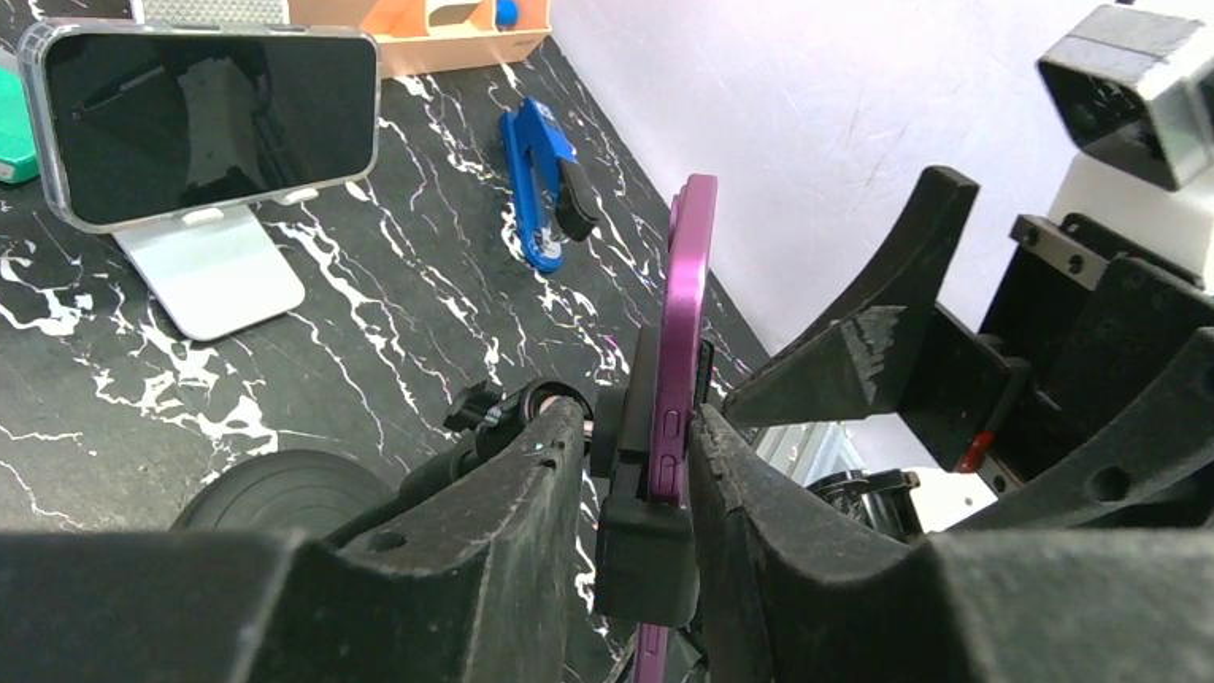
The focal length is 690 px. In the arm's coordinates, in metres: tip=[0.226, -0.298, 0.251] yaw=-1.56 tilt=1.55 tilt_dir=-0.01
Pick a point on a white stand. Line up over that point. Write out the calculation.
White stand: at (208, 261)
Where the gripper would land: (632, 417)
Error right in the image ≈ -0.068 m
Error up in the image ≈ 0.162 m
Image right, in the arm's axes = (cos(yaw), sin(yaw)) = (cos(-1.56), sin(-1.56)) = (0.011, -1.000)
Image up, in the arm's axes = (-sin(yaw), cos(yaw)) = (1.000, 0.011)
Move = error right * image right + error up * image up = -0.068 * (0.011, -1.000) + 0.162 * (1.000, 0.011) = (0.161, 0.070) m
New position = tip + move = (0.226, -0.298) + (0.161, 0.070) = (0.387, -0.228) m
Distance to move = sqrt(0.161^2 + 0.070^2) = 0.176 m
Lined up already (within 0.02 m)? 0.176 >= 0.02, so no
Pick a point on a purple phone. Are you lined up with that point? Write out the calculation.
Purple phone: at (695, 202)
Where the gripper would land: (632, 417)
Error right in the image ≈ -0.012 m, ignoring height (the point only appears right of the landing spot because of the viewpoint)
Error up in the image ≈ 0.035 m
Image right, in the arm's axes = (cos(yaw), sin(yaw)) = (cos(-1.56), sin(-1.56)) = (0.011, -1.000)
Image up, in the arm's axes = (-sin(yaw), cos(yaw)) = (1.000, 0.011)
Move = error right * image right + error up * image up = -0.012 * (0.011, -1.000) + 0.035 * (1.000, 0.011) = (0.035, 0.012) m
New position = tip + move = (0.226, -0.298) + (0.035, 0.012) = (0.261, -0.286) m
Distance to move = sqrt(0.035^2 + 0.012^2) = 0.037 m
Lined up (within 0.02 m)? 0.037 >= 0.02, so no
